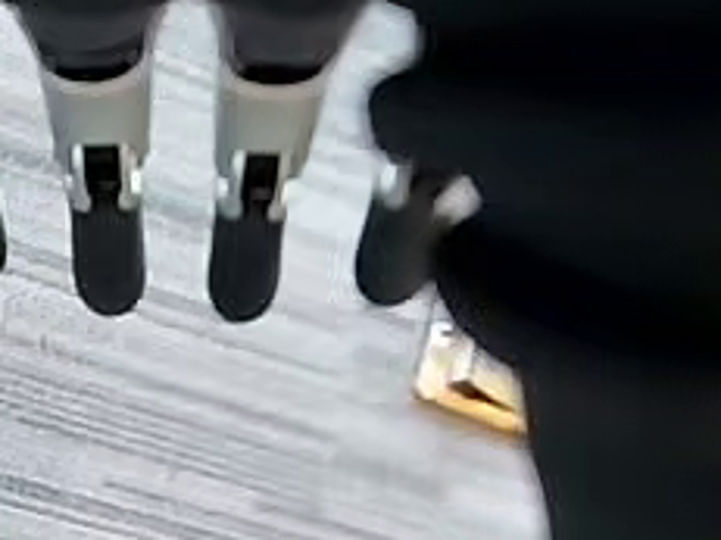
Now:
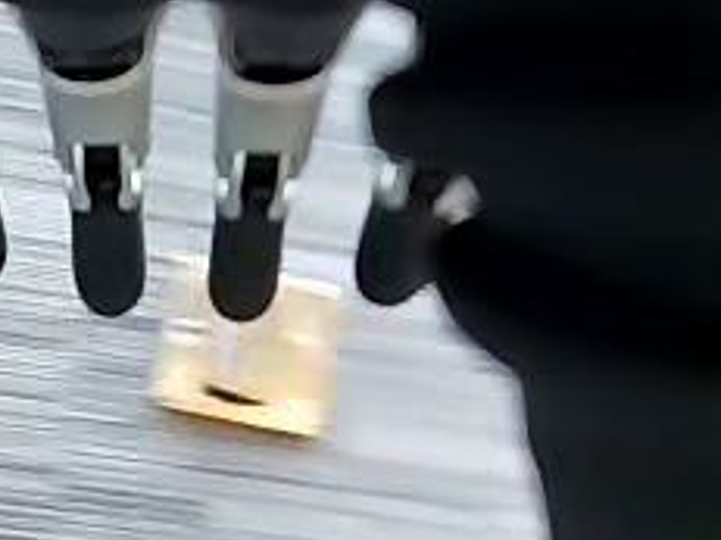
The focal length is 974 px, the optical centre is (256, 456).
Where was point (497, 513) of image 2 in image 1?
hidden
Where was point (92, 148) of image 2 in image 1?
on the gripper
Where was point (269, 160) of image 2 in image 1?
on the gripper
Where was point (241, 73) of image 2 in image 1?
on the gripper
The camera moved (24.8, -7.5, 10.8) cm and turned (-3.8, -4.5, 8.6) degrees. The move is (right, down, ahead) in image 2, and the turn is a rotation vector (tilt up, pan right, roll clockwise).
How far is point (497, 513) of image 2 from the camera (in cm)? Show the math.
Same point in image 1: hidden, so can't triangulate
Estimated depth ≈ 63.9 cm
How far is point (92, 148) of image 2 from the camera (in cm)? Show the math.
Same point in image 1: it moves with the camera, so can't triangulate
Estimated depth ≈ 17.6 cm
